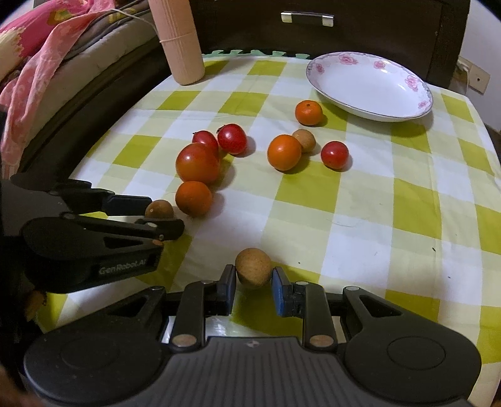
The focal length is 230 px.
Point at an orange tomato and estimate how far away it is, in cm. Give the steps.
Location: (284, 149)
Opposite edges: (274, 167), (294, 137)
Apparent size = √((294 - 274)² + (167 - 137)²) = 36 px
True size ≈ 3.5 cm
Depth = focal length × true size / apparent size = 230 × 3.5 / 36 = 22.4 cm
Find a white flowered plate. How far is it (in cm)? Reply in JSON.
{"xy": [371, 86], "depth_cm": 27.8}
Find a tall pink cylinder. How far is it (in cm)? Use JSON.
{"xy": [190, 61], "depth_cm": 31.1}
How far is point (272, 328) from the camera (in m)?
0.160
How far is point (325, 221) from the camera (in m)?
0.198
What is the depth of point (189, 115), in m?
0.301
